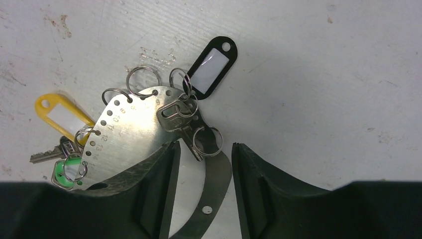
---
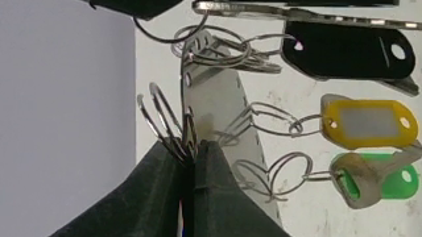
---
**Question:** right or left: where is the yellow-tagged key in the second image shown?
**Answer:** right

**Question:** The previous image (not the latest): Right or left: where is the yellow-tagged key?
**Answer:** left

